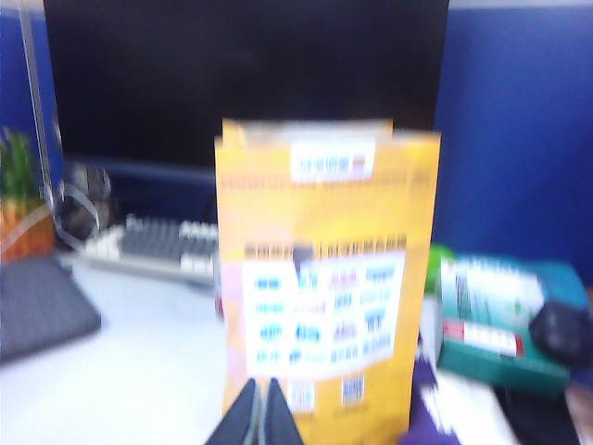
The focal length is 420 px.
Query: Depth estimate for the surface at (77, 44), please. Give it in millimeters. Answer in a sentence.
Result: Seen from the camera, the surface at (77, 44) lies at a depth of 675 mm.
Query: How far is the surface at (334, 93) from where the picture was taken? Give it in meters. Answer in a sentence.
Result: The estimated depth of the surface at (334, 93) from the camera is 0.582 m.
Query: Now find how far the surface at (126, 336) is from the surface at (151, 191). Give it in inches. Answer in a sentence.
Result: The direct distance between the surface at (151, 191) and the surface at (126, 336) works out to 14.7 in.
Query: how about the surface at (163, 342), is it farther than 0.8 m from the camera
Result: No.
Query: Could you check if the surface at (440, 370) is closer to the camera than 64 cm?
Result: Yes.
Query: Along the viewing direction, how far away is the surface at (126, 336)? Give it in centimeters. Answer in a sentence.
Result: From where the picture was taken, the surface at (126, 336) is about 55.1 cm away.
